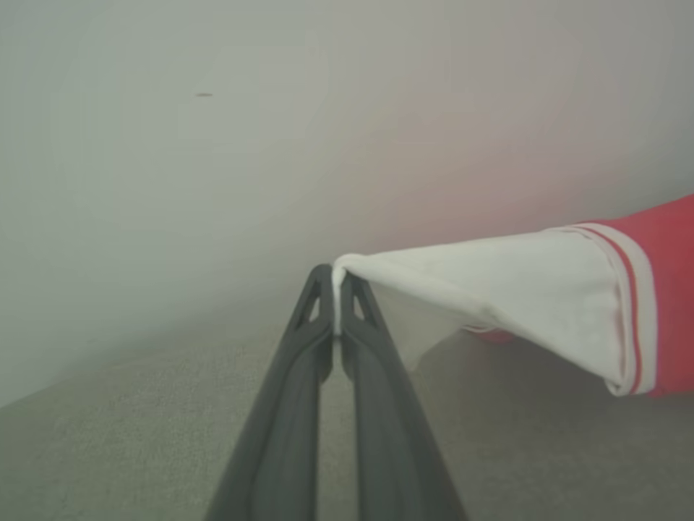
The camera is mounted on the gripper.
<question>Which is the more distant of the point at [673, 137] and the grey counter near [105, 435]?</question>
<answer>point at [673, 137]</answer>
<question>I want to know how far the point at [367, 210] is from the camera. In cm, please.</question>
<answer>38.6</answer>
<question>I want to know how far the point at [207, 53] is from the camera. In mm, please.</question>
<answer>285</answer>
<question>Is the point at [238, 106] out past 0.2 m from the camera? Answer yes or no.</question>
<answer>yes</answer>
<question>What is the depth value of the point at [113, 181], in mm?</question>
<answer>341</answer>
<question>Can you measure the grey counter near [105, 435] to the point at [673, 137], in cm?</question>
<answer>59.1</answer>
